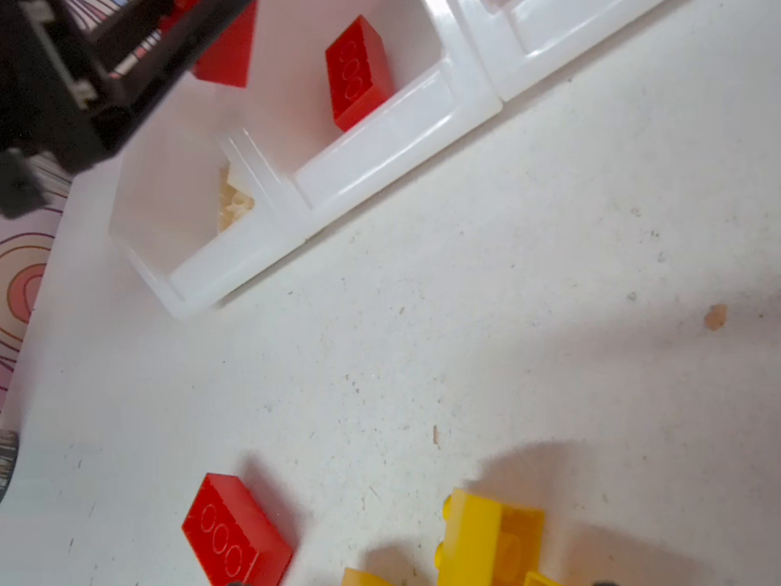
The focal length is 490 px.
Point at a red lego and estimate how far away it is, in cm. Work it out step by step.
Location: (244, 552)
Edge pixels: (203, 567), (267, 518)
Span in the image = √((267 − 203)² + (567 − 518)²) = 81 px
Actual span ≈ 4.0 cm
Depth = focal length × actual span ÷ span in the image = 490 × 4.0 ÷ 81 = 24.2 cm
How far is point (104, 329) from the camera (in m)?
0.48
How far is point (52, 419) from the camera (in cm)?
50.5
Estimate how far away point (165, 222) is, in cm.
32.7
